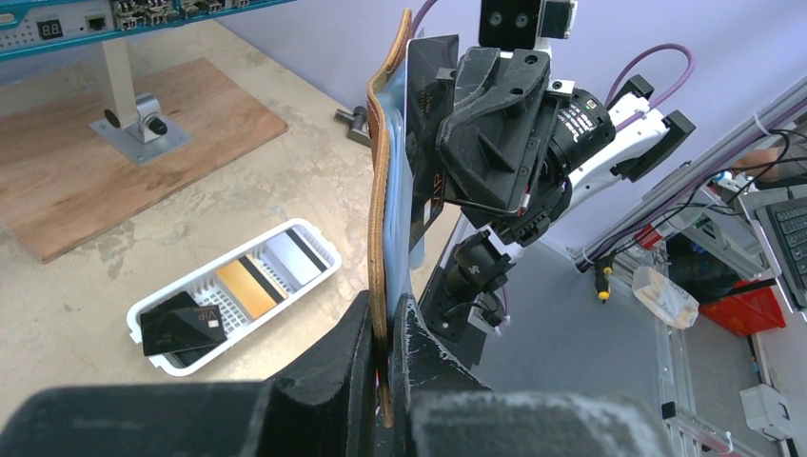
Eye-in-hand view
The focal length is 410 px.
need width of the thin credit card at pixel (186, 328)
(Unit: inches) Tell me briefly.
Somewhere near 2.0 inches.
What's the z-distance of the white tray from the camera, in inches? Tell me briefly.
21.1 inches.
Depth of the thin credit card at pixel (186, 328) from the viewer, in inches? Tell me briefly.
Looks like 18.9 inches.
